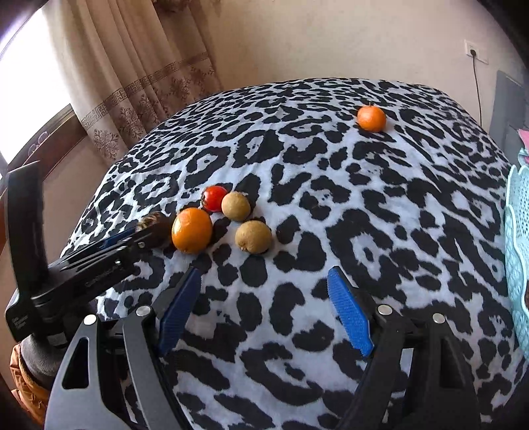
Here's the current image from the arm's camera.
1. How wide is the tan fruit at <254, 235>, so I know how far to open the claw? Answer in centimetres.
2.9 centimeters
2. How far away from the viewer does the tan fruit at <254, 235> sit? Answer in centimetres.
15.3 centimeters
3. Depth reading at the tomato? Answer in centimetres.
19.5 centimeters
